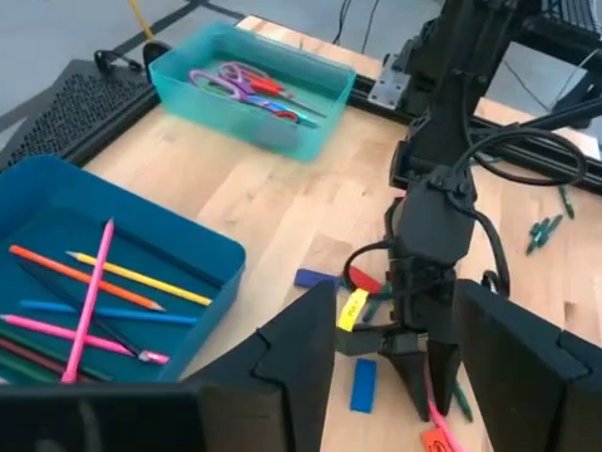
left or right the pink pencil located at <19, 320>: Left
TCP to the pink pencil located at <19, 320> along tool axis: 8.5 in
